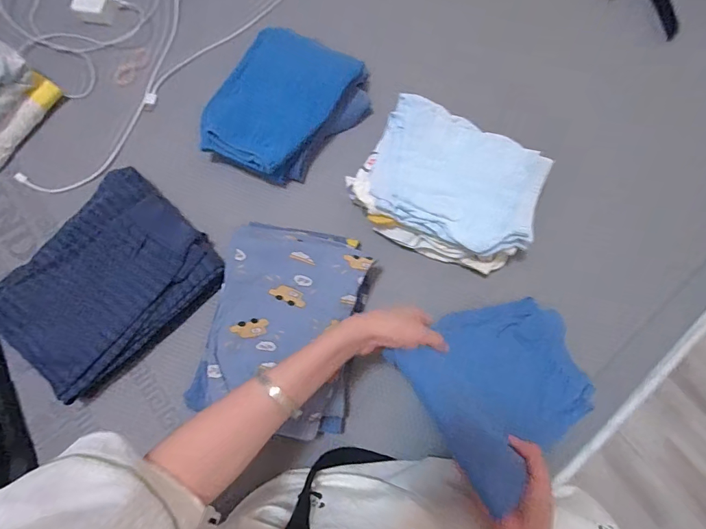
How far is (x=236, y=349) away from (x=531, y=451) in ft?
1.14

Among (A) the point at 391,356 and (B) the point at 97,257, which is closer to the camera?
(A) the point at 391,356

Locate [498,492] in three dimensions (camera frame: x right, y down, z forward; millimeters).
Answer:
(140, 218, 383)

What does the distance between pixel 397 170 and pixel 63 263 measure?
47.2 centimetres

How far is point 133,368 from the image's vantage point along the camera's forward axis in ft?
1.80

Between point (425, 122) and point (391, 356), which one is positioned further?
point (425, 122)

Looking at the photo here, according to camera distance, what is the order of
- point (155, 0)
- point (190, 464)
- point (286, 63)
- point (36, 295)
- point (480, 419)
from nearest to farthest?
1. point (190, 464)
2. point (480, 419)
3. point (36, 295)
4. point (286, 63)
5. point (155, 0)

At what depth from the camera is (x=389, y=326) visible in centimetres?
40.8

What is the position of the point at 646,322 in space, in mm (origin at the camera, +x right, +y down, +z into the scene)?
(434, 86, 592)

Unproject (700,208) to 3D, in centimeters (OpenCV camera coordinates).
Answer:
(56.4, -9.1, 64.7)

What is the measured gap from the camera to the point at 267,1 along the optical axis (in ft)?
2.41

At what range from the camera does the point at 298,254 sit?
1.715ft

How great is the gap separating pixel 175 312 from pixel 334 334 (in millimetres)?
270

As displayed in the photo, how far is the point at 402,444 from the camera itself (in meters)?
0.53

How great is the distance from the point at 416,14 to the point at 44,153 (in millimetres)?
718

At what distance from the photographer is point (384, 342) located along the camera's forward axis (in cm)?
41.3

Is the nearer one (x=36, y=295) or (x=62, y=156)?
(x=36, y=295)

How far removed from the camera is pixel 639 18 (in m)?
0.74

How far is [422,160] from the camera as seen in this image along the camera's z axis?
0.58 m

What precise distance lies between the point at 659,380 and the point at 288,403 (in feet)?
1.72

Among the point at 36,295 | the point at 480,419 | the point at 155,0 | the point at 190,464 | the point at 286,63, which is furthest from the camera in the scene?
the point at 155,0

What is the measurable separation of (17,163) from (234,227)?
340 millimetres

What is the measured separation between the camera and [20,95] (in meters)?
0.60
